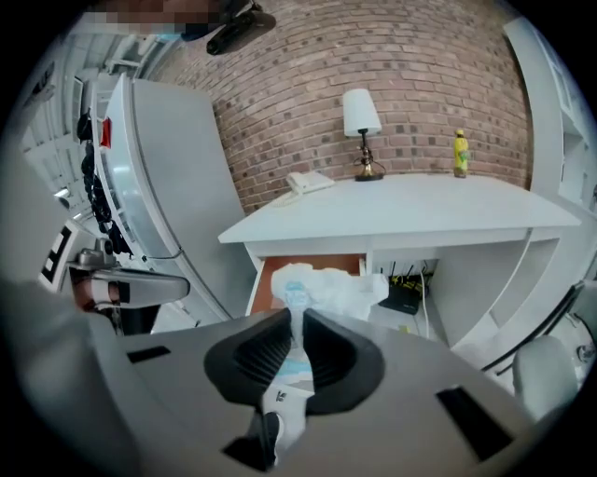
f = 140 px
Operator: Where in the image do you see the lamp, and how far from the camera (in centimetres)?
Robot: (361, 116), 41.1 cm
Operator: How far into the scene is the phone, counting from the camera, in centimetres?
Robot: 54.4 cm
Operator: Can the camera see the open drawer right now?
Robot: Yep
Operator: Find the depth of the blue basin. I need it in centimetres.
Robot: Not in this picture
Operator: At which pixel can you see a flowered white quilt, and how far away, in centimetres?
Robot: Not in frame
